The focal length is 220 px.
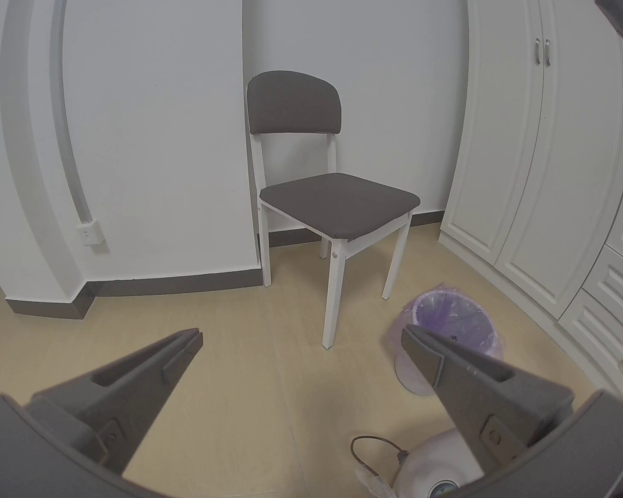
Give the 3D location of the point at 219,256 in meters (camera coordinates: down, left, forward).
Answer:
(0.032, 0.345, 0.780)

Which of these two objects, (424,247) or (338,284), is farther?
(424,247)

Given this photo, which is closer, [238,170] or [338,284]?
[338,284]

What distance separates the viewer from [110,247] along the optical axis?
0.64m

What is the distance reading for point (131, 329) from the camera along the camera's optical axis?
2.078 feet

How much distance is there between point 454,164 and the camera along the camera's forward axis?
1.23 m

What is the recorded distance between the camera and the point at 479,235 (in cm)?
93.7

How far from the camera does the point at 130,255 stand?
67.4cm

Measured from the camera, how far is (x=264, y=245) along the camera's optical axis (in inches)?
30.83

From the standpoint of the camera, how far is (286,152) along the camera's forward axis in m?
0.91

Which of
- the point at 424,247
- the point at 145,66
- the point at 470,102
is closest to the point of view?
the point at 145,66

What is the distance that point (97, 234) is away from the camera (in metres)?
0.57

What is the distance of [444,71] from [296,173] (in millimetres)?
1041

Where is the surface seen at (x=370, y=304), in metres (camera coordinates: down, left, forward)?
(0.218, -0.232, 0.840)

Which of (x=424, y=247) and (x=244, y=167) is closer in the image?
(x=244, y=167)

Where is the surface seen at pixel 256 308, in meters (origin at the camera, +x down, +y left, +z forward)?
(0.226, 0.203, 0.799)

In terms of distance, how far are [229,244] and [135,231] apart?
1.164 feet

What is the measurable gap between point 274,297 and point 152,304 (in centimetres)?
50.7

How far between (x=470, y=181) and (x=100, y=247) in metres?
1.68

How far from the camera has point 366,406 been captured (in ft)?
1.70

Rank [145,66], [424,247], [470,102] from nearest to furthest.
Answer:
[145,66], [470,102], [424,247]

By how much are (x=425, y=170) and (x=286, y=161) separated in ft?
2.80

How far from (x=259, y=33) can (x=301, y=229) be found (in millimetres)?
933
